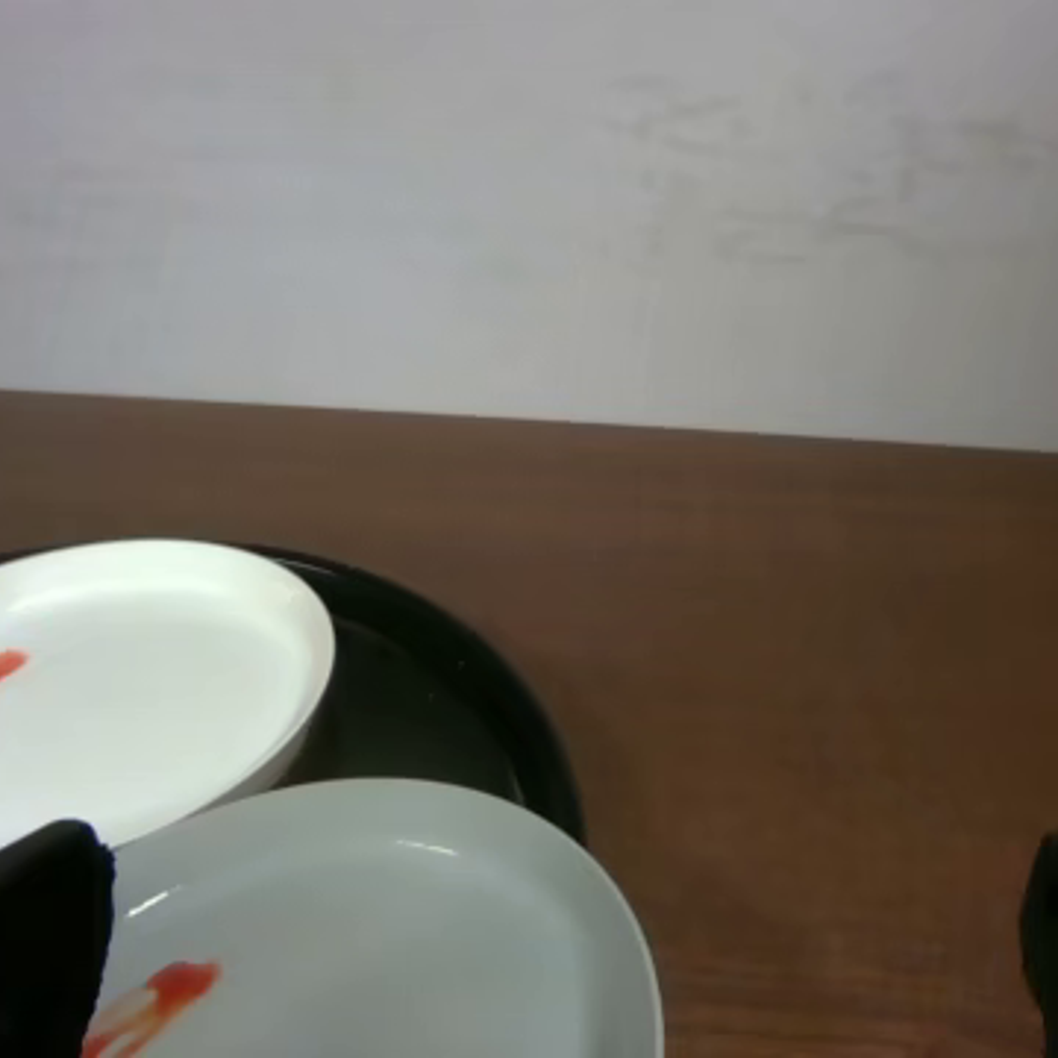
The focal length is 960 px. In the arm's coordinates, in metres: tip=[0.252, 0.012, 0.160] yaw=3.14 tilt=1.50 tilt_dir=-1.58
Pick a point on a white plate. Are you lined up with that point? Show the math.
White plate: at (148, 645)
Where the gripper would land if lowered vertically: below the image
Offset right in the image ≈ -0.172 m
Offset up in the image ≈ 0.260 m
Image right, in the arm's axes = (cos(yaw), sin(yaw)) = (cos(3.14), sin(3.14)) = (-1.000, 0.002)
Image up, in the arm's axes = (-sin(yaw), cos(yaw)) = (-0.002, -1.000)
Move = offset right × image right + offset up × image up = -0.172 × (-1.000, 0.002) + 0.260 × (-0.002, -1.000) = (0.171, -0.260) m
Goal = tip + move = (0.252, 0.012) + (0.171, -0.260) = (0.423, -0.248) m
Length of the move = √(0.171² + (-0.260)²) = 0.311 m
Lined up (within 0.02 m)? 0.311 ≥ 0.02, so no
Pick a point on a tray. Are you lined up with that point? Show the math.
Tray: at (430, 715)
Where the gripper would land if lowered vertically: below the image
Offset right in the image ≈ -0.048 m
Offset up in the image ≈ 0.221 m
Image right, in the arm's axes = (cos(yaw), sin(yaw)) = (cos(3.14), sin(3.14)) = (-1.000, 0.002)
Image up, in the arm's axes = (-sin(yaw), cos(yaw)) = (-0.002, -1.000)
Move = offset right × image right + offset up × image up = -0.048 × (-1.000, 0.002) + 0.221 × (-0.002, -1.000) = (0.048, -0.221) m
Goal = tip + move = (0.252, 0.012) + (0.048, -0.221) = (0.300, -0.209) m
Length of the move = √(0.048² + (-0.221)²) = 0.226 m
Lined up (within 0.02 m)? 0.226 ≥ 0.02, so no
